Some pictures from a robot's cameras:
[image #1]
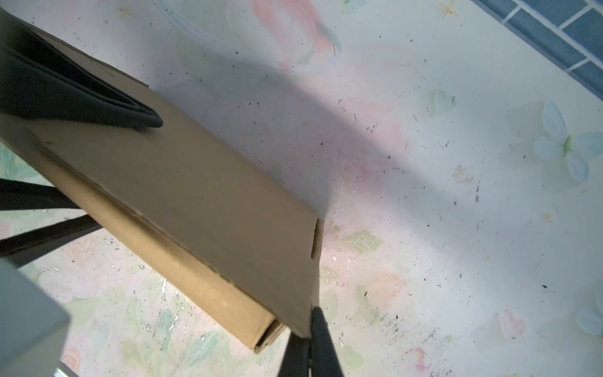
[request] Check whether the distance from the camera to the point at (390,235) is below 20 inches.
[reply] yes
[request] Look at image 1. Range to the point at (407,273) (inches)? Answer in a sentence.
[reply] In camera coordinates, the point at (407,273) has a depth of 11.2 inches.
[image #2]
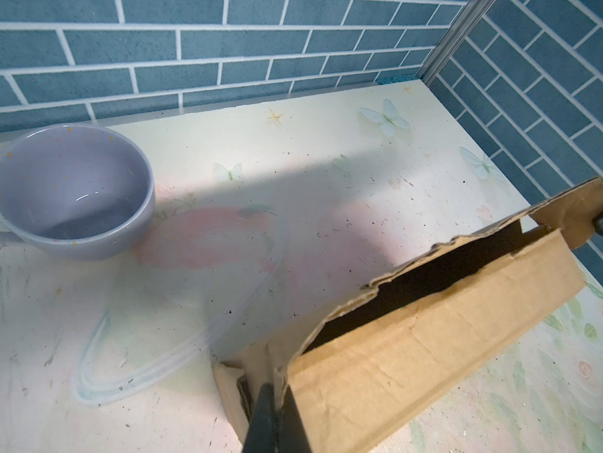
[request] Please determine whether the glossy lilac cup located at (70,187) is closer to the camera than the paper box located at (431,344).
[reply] no
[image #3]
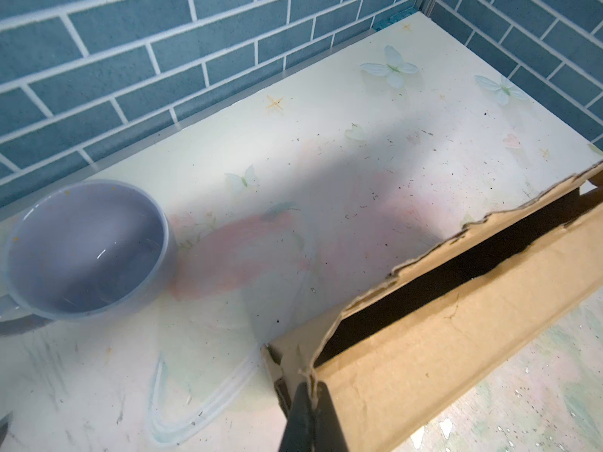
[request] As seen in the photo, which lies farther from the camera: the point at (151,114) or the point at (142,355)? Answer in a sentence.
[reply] Of the point at (151,114) and the point at (142,355), the camera is farther from the point at (151,114).
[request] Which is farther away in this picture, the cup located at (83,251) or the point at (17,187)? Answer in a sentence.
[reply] Comparing the cup located at (83,251) with the point at (17,187), the object at greater depth is the point at (17,187).
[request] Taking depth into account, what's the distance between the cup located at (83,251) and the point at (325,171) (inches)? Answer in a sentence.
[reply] Measured in 3D, the distance from the cup located at (83,251) to the point at (325,171) is 11.8 inches.
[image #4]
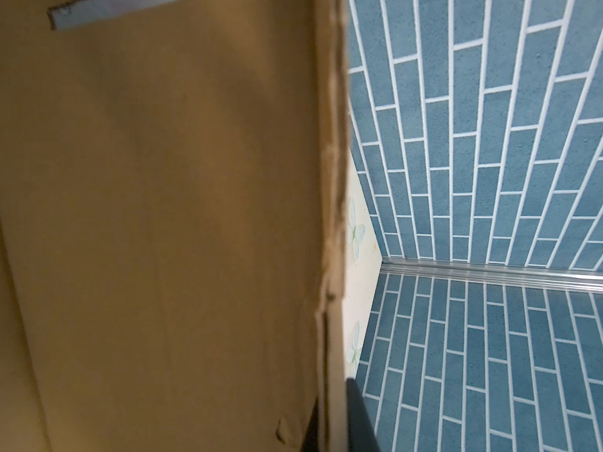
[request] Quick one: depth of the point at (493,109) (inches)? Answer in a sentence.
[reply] The point at (493,109) lies at roughly 15.1 inches from the camera.
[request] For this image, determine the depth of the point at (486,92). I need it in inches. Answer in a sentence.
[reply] Relative to the camera, the point at (486,92) sits at a depth of 14.6 inches.
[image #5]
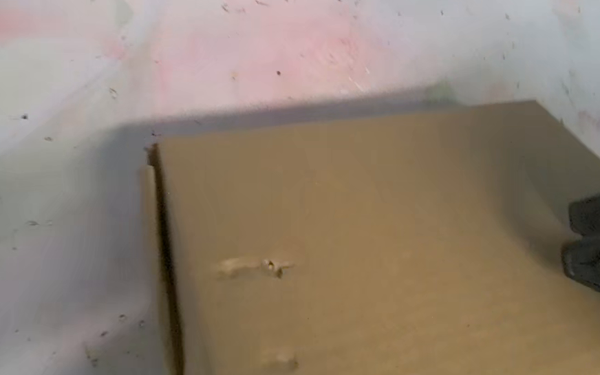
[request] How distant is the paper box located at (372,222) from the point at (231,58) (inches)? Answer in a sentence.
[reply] Taking depth into account, the point at (231,58) and the paper box located at (372,222) are 6.7 inches apart.
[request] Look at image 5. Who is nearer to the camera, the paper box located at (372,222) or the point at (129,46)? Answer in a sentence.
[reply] Of the paper box located at (372,222) and the point at (129,46), the shallower in depth is the paper box located at (372,222).
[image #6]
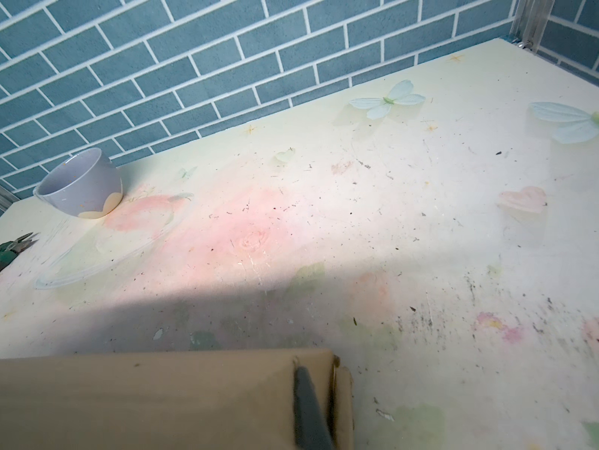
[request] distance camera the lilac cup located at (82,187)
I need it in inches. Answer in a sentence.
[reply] The camera sees the lilac cup located at (82,187) at a depth of 15.4 inches.
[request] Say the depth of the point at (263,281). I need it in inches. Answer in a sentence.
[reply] The camera is separated from the point at (263,281) by 10.7 inches.
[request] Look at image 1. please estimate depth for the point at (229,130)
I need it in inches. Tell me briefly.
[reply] The depth at the point at (229,130) is 11.5 inches.
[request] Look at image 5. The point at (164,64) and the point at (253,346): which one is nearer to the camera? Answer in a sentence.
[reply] Out of the point at (164,64) and the point at (253,346), closest to the camera is the point at (253,346).
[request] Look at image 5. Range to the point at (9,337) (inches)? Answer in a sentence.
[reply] The camera sees the point at (9,337) at a depth of 9.2 inches.
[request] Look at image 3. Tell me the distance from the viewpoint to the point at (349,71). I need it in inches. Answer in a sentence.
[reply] Relative to the camera, the point at (349,71) sits at a depth of 19.3 inches.
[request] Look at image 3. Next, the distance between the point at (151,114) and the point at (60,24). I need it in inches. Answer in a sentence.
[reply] The Euclidean distance from the point at (151,114) to the point at (60,24) measures 4.7 inches.
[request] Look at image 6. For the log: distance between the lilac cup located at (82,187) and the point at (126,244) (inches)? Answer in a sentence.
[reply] The real-world distance between the lilac cup located at (82,187) and the point at (126,244) is approximately 4.6 inches.
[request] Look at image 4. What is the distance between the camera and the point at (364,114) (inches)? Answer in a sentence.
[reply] In camera coordinates, the point at (364,114) has a depth of 18.8 inches.
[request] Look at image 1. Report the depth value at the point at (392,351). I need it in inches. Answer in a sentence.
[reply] The point at (392,351) lies at roughly 10.8 inches from the camera.
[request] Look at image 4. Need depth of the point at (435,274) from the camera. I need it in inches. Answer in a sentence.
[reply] From where the picture was taken, the point at (435,274) is about 26.9 inches away.
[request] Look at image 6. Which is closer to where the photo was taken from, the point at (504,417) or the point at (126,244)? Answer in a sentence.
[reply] For the point at (504,417) versus the point at (126,244), closer to the camera is the point at (504,417).
